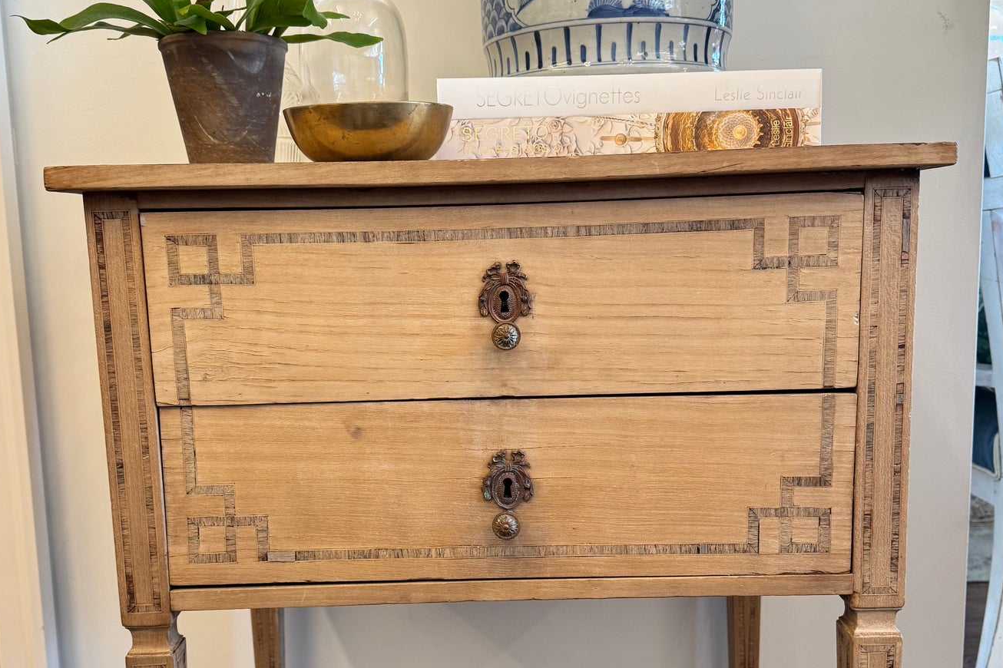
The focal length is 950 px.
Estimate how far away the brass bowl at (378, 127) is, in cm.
75.2
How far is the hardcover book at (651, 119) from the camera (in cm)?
77.9
